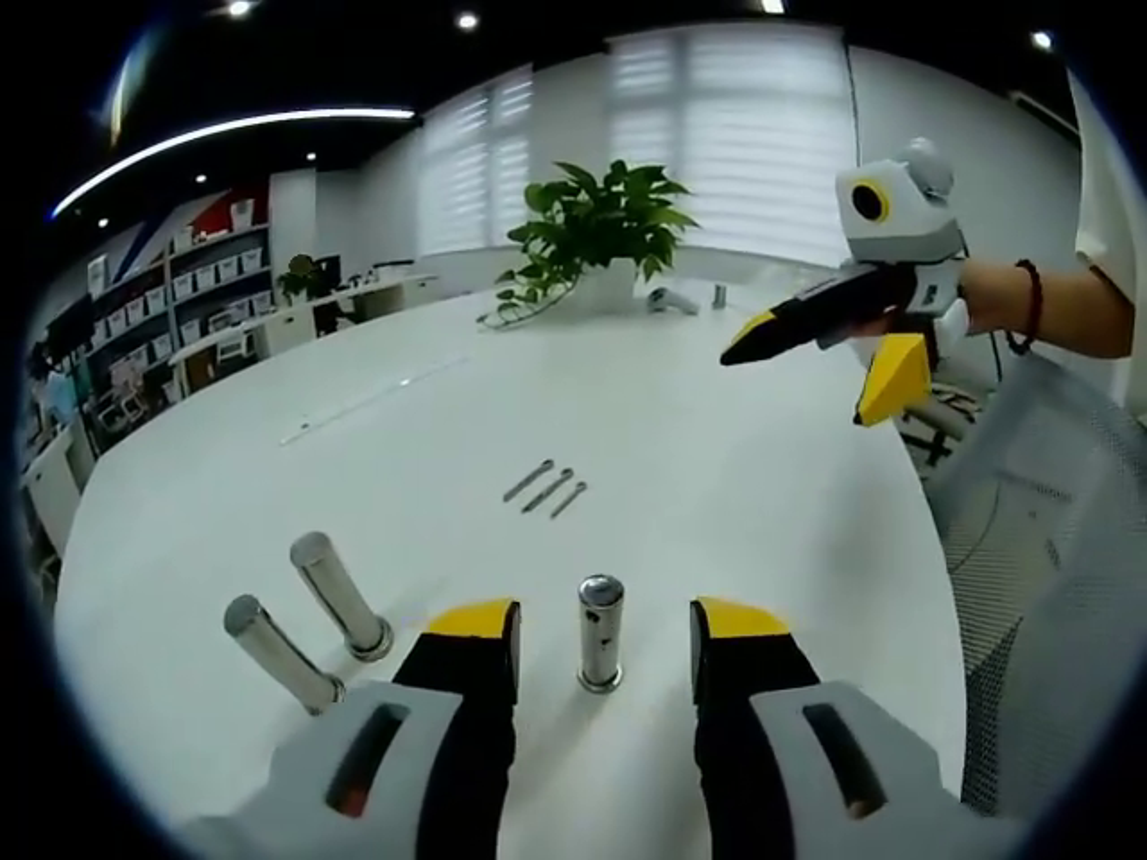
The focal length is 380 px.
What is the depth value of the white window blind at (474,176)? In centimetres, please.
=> About 277.5 centimeters from the camera.
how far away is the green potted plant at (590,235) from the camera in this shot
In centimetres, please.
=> Its depth is about 70.1 centimeters.
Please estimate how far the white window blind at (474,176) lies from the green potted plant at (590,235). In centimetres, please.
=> I'd say 310.9 centimeters.
